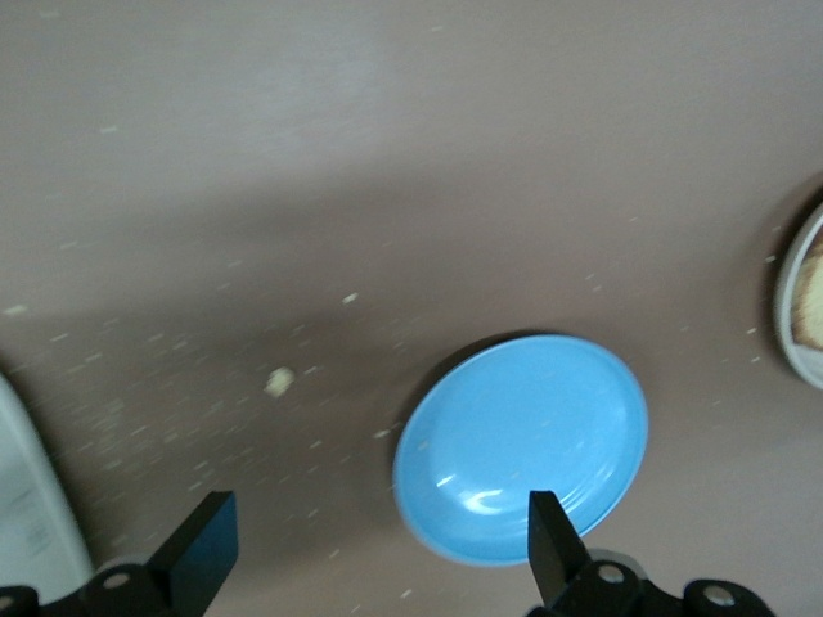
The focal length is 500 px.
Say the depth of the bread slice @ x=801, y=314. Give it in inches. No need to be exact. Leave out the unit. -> 15
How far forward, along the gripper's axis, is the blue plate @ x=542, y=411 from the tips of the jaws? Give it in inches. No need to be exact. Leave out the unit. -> 9
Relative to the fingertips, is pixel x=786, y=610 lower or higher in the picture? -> lower
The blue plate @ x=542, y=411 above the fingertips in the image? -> yes
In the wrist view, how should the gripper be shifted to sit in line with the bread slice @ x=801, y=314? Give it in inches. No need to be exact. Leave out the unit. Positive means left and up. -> [-12, +2]
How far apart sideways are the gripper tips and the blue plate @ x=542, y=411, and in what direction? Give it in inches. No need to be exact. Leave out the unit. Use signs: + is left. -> -4
